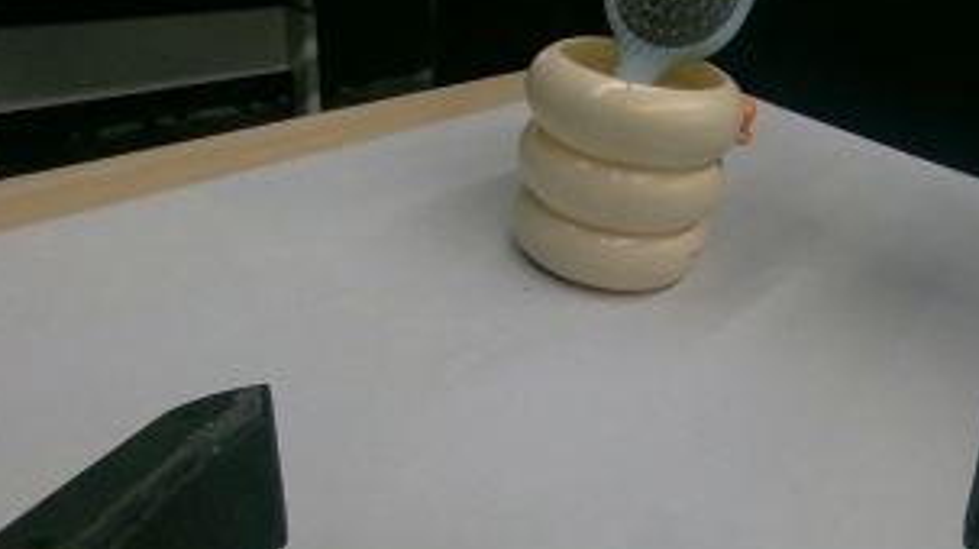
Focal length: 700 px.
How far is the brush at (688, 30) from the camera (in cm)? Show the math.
Real span ≈ 5.7 cm
Endpoints: (612, 30), (738, 30)
Span in the image = 738 − 612 = 126 px
Depth = focal length × real span / span in the image = 700 × 5.7 / 126 = 31.7 cm
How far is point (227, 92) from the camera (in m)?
2.013
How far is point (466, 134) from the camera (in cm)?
48.9
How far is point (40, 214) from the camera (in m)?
0.364
